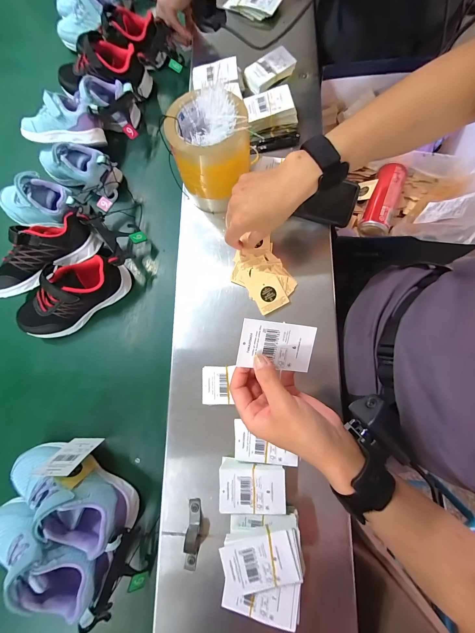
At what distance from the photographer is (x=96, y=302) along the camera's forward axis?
39.7cm

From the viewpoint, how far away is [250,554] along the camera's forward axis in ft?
0.92

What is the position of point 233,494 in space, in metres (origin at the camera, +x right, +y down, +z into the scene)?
(-0.004, 0.213, 0.304)

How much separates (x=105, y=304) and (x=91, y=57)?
0.46m

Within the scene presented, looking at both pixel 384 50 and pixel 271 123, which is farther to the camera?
pixel 384 50

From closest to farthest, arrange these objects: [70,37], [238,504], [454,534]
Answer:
[454,534]
[238,504]
[70,37]

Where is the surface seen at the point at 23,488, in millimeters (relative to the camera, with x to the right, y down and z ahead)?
(-280, 225, 332)

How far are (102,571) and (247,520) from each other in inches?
7.57

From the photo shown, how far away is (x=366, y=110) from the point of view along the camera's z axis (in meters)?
0.26

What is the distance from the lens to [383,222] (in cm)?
46.7

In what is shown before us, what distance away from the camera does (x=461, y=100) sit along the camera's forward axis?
23.7 cm

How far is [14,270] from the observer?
14.60 inches

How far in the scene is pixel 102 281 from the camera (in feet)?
1.25

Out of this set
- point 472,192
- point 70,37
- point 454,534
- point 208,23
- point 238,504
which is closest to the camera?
point 454,534

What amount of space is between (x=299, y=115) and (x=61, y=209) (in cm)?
43.2

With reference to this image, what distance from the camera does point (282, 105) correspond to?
41.4 centimetres

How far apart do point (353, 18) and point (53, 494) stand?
3.074 feet

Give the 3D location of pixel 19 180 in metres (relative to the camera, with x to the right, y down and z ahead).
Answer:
(-0.353, -0.221, 0.411)

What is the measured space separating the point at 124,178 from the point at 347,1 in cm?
52.2

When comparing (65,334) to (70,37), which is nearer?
(65,334)

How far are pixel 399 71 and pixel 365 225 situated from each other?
0.30m

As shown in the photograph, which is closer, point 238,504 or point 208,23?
point 238,504

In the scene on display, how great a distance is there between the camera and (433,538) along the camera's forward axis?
21.7cm
